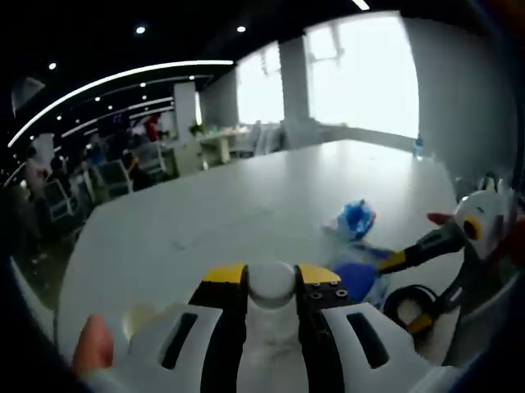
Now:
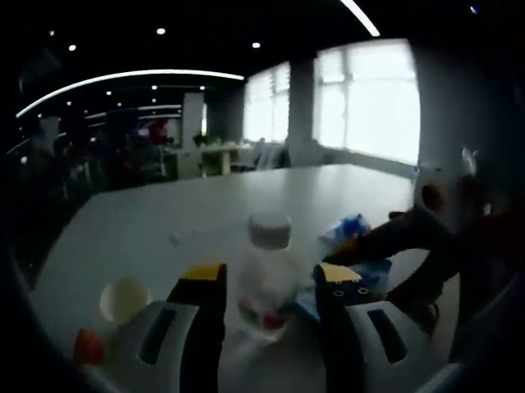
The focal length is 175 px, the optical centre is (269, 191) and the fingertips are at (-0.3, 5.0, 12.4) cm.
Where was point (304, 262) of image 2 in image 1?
[310, 255]
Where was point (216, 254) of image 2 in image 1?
[226, 254]
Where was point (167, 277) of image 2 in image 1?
[181, 285]
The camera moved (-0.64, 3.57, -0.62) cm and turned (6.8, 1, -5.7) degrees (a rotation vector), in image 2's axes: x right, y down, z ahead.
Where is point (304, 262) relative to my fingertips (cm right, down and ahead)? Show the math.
In image 1: (310, 255)
Lens distortion: small
Without the rotation = (310, 255) rotated by (-6.8, -1, 5.7) degrees = (301, 283)
Disparity in y = 283 - 262 = 21 px
Pixels from centre = 283 - 191 = 92 px
Depth = (focal length · move down - pixels from centre · move ahead) / disparity = (175 · 3.57 - 92 · (-0.62)) / 21 = (624.75 - (-57.04)) / 21 = 681.79 / 21 = 32.5 cm
Right of the camera ≈ 7.0 cm
Down from the camera ≈ 14.2 cm
From the fingertips = (right, down, depth) - fingertips = (7.0, 14.2, 32.5) - (-0.3, 5.0, 12.4) = (7.3, 9.2, 20.1) cm
Between the fingers? no
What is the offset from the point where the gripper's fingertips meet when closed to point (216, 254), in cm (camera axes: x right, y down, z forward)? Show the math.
In image 1: (226, 254)
Lens distortion: small
Without the rotation = (226, 254) rotated by (-6.8, -1, 5.7) degrees = (213, 274)
Disparity in y = 274 - 254 = 20 px
Pixels from centre = 274 - 191 = 83 px
Depth = (focal length · move down - pixels from centre · move ahead) / disparity = (175 · 3.57 - 83 · (-0.62)) / 20 = (624.75 - (-51.46)) / 20 = 676.21 / 20 = 33.8 cm
Right of the camera ≈ -11.2 cm
Down from the camera ≈ 13.1 cm
From the fingertips = (right, down, depth) - fingertips = (-11.2, 13.1, 33.8) - (-0.3, 5.0, 12.4) = (-10.9, 8.1, 21.4) cm
Between the fingers? no
